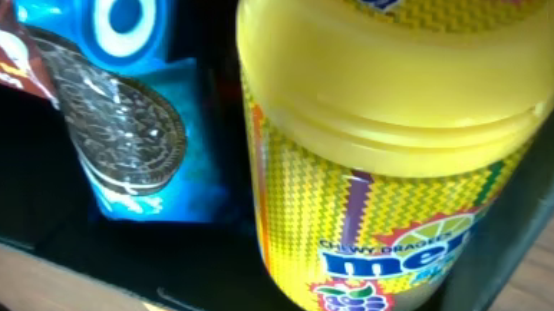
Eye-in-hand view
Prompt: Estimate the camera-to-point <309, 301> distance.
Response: Looks like 11.2 centimeters.

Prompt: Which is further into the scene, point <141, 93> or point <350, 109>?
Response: That would be point <141, 93>.

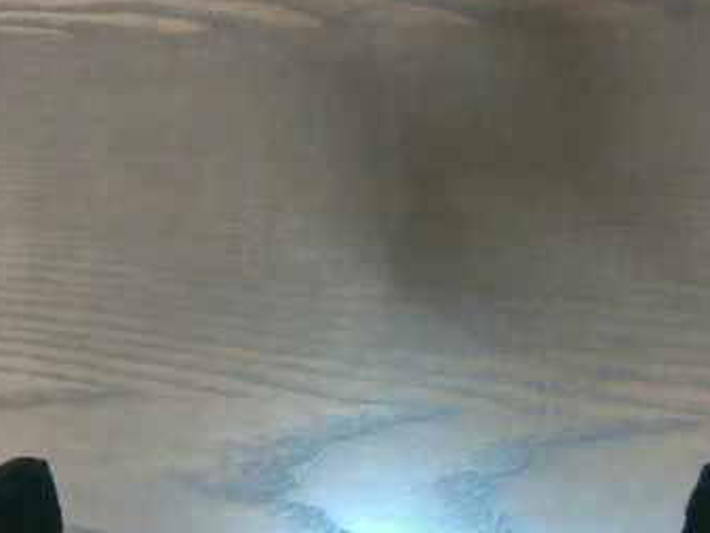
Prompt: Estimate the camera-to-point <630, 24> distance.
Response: Looks like 30.9 centimeters.

